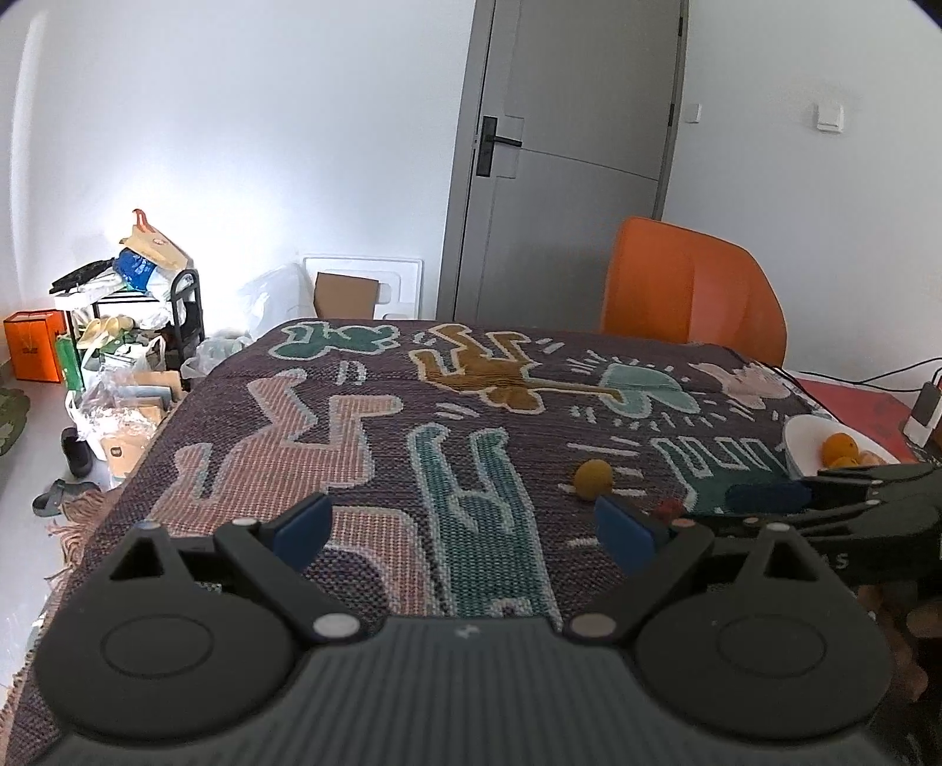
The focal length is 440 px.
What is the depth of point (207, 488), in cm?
22.5
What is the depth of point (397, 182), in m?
1.468
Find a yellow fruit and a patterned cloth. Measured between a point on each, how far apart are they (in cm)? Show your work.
Yellow fruit: at (593, 478), depth ≈ 26.0 cm
Patterned cloth: at (354, 423), depth ≈ 31.0 cm
Gap across the image ≈ 16.3 cm
Depth gap = 31.0 − 26.0 = 5.0 cm
Distance = √(gap across the image² + depth gap²) = √(16.3² + 5.0²) = 17.0 cm
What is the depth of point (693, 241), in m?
0.799
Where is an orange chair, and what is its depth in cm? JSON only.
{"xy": [695, 289], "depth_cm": 80.3}
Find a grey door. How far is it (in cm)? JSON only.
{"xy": [559, 147], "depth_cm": 146.1}
